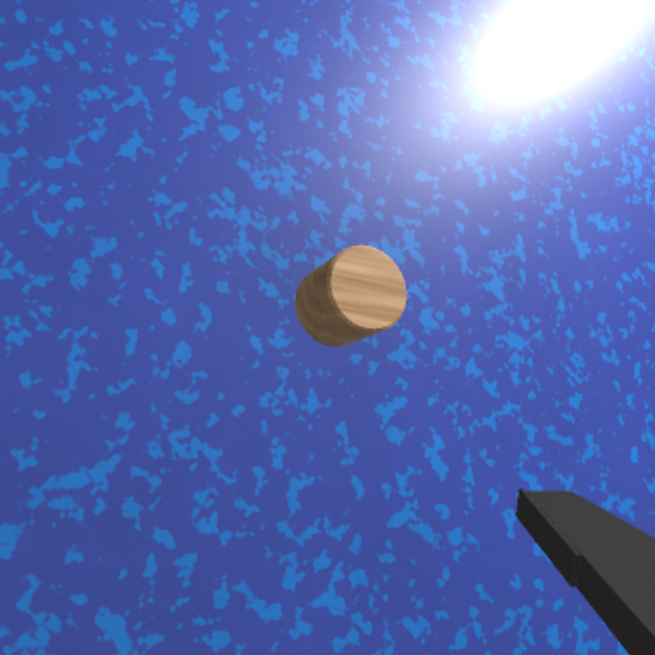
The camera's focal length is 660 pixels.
Before grasping the point at (447, 97), what lateral and vertical alignment move is needed in inches? A rough figure will do.
right 4 / up 3

How far do I need to slide sideways to line up with the point at (174, 110) in inches? A rough figure will do.
left 1

Please say if the cylinder is on the left or right of the tool.
right

Please estimate how far the cylinder lies ahead of the gripper tips along its pointing axis. [inches] A rough figure will do. Leave out the unit.
5

